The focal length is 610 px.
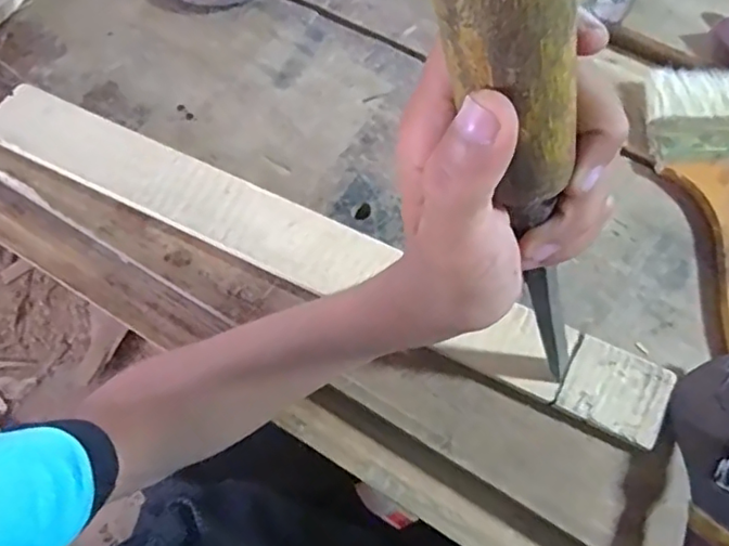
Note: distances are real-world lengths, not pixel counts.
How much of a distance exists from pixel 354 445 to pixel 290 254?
10.8 cm

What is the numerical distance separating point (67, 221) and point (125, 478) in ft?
0.520

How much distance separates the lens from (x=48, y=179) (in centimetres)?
37.4

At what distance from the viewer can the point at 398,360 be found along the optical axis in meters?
0.319

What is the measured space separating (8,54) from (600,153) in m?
0.405

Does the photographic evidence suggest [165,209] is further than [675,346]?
Yes

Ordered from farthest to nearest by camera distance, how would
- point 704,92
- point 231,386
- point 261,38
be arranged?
point 261,38 → point 704,92 → point 231,386

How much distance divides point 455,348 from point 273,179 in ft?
0.484

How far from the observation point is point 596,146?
0.558 feet

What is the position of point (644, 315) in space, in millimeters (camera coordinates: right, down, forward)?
(149, 23, 321)

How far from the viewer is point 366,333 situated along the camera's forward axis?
229mm

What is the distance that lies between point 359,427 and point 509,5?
24.9cm

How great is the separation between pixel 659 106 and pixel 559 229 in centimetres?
21.9

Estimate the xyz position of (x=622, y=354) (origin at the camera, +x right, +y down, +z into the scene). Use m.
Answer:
(0.130, 0.041, 0.304)

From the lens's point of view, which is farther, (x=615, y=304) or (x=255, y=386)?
(x=615, y=304)

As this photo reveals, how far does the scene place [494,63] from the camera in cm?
13.4

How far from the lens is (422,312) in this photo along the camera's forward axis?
0.204 meters

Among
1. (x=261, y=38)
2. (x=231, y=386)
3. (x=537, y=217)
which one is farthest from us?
(x=261, y=38)

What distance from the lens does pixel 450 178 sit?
149mm

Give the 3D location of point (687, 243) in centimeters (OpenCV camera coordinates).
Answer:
(17.9, -1.7, 33.4)

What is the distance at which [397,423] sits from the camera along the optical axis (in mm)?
312

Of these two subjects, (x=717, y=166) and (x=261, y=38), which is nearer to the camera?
(x=717, y=166)

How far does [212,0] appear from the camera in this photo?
16.04 inches
